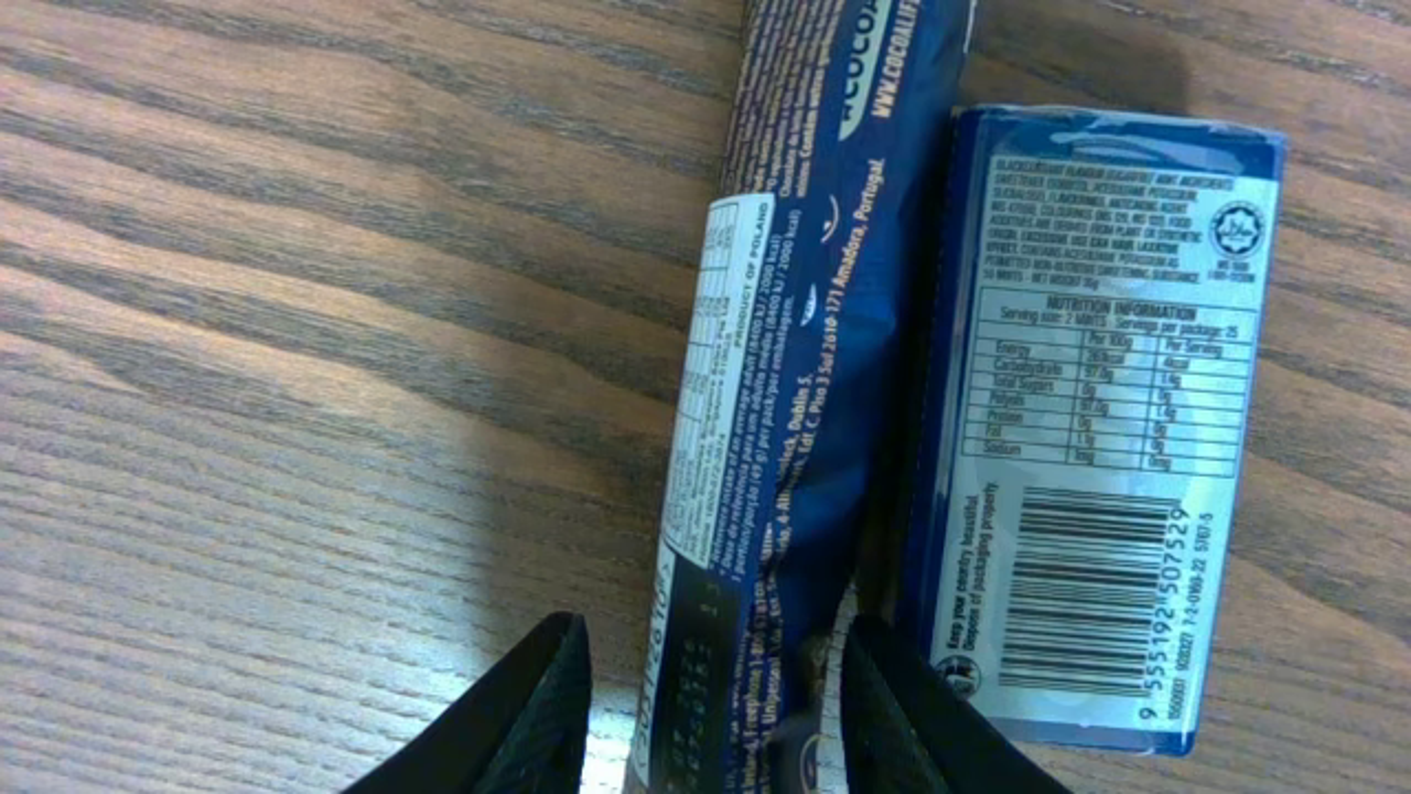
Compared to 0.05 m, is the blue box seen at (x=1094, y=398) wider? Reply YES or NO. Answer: NO.
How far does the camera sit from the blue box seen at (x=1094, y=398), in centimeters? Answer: 8.5
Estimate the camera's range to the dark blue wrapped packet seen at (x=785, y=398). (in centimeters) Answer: 8.2
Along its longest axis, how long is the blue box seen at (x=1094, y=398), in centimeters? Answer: 7.7
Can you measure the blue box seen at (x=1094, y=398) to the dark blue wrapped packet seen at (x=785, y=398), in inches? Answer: 1.5
